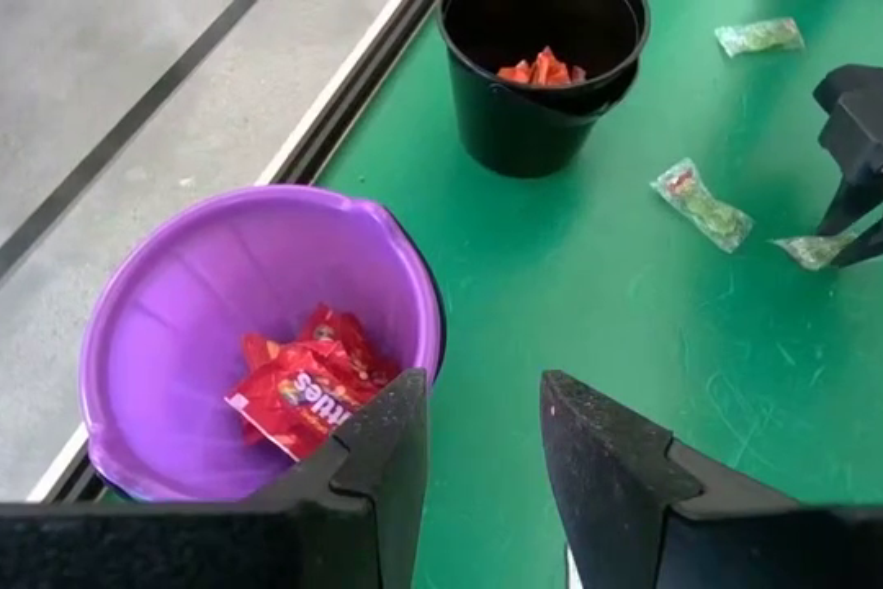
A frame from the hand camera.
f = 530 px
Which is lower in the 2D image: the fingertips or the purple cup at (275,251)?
The fingertips
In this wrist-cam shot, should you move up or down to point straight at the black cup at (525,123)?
Up
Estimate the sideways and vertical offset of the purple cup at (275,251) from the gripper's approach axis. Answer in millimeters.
Left: 108 millimeters and down: 25 millimeters
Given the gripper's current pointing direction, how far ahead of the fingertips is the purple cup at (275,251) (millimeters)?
210 millimeters
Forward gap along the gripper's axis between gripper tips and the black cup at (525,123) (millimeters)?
288 millimeters
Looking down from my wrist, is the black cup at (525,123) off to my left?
No
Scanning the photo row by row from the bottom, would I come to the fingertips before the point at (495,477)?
No
